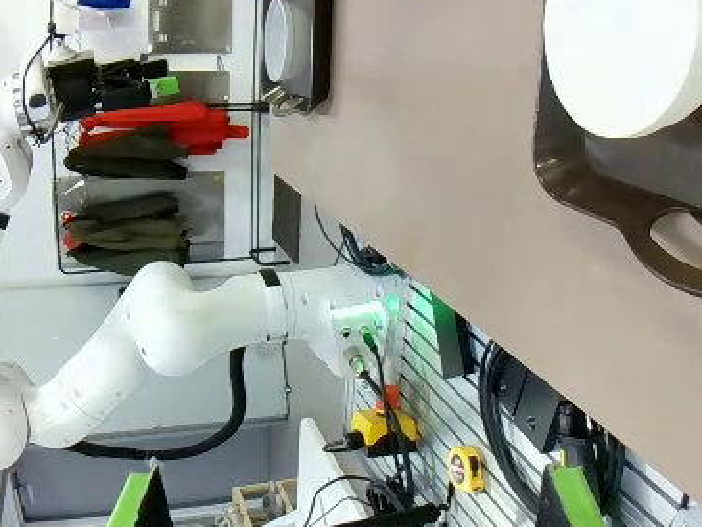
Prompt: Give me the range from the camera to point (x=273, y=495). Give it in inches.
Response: Approx. 137.5 in

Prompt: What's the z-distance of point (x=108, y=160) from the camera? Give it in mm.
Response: Approx. 4237 mm

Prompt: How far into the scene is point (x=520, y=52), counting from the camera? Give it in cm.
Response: Approx. 47.2 cm

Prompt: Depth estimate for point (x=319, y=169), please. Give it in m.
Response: Approx. 0.945 m

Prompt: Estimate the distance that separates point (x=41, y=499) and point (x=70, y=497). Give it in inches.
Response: Approx. 7.7 in

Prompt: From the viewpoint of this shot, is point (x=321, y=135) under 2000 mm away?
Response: Yep

